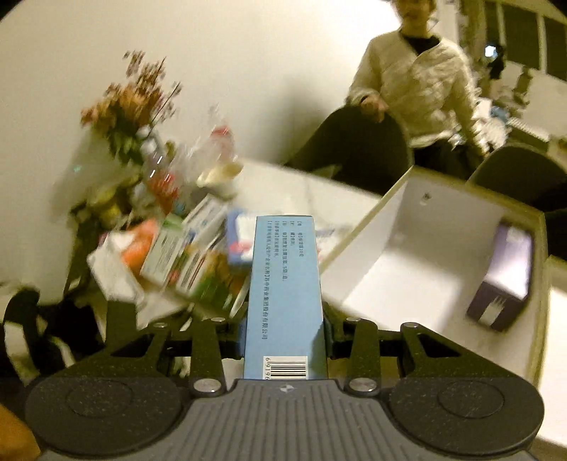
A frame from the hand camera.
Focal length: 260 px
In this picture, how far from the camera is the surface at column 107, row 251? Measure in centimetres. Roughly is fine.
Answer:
It's roughly 41 centimetres from the lens.
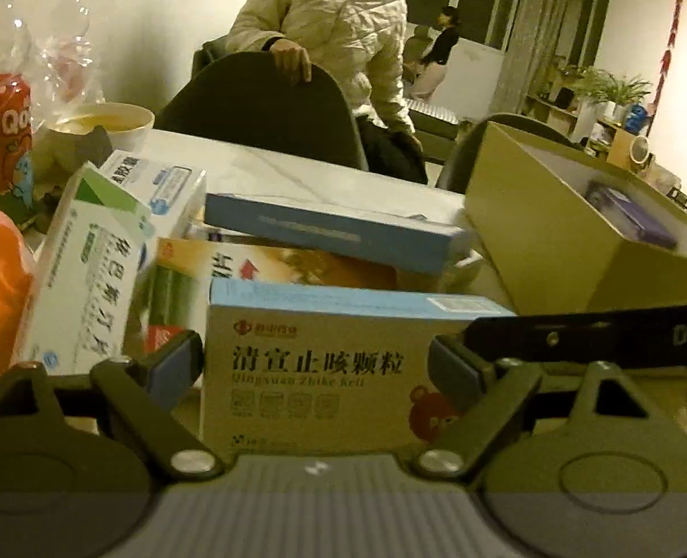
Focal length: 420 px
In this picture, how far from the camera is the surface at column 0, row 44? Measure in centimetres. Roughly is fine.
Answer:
It's roughly 18 centimetres from the lens.
